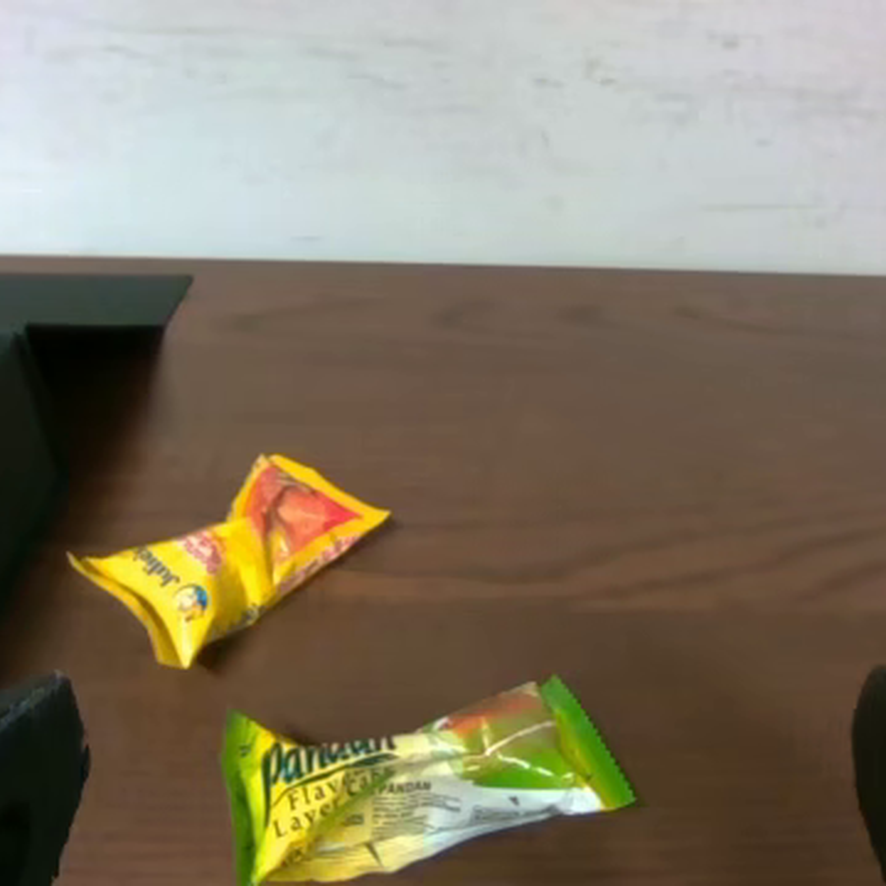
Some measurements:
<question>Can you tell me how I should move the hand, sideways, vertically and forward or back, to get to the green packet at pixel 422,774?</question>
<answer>left by 1.1 cm / down by 12.4 cm / forward by 10.9 cm</answer>
